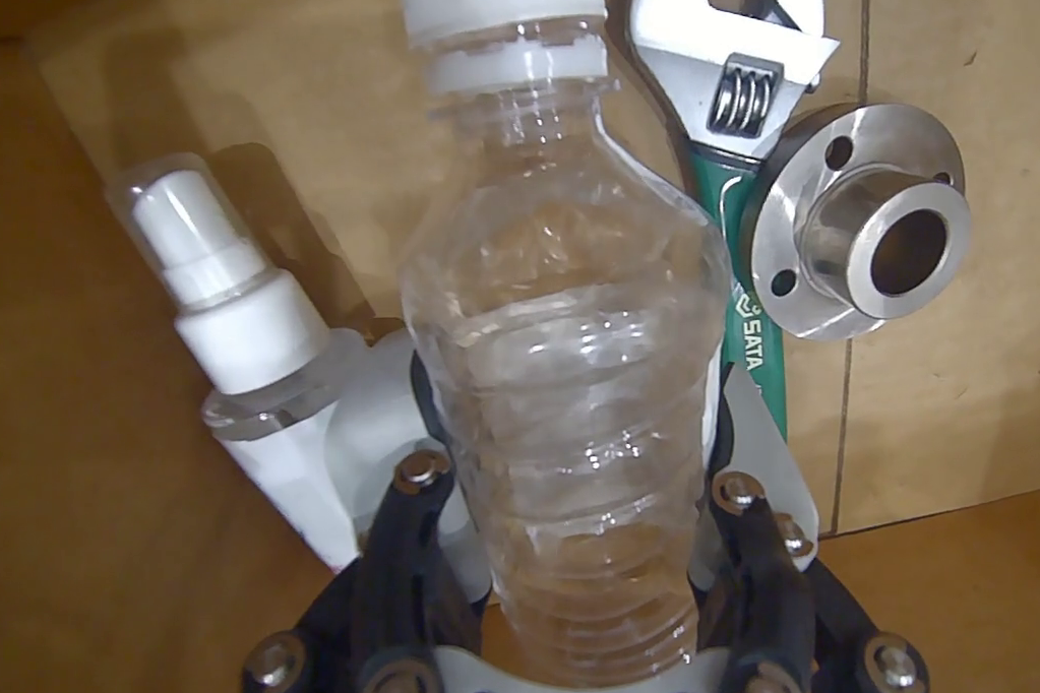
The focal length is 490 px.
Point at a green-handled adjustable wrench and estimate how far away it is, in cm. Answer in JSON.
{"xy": [736, 86], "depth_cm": 10.2}
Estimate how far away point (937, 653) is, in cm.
15.1
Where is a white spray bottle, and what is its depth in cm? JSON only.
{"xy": [231, 291], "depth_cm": 10.4}
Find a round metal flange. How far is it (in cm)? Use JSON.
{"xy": [860, 227], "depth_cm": 10.1}
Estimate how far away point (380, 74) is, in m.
0.11
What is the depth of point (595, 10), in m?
0.08
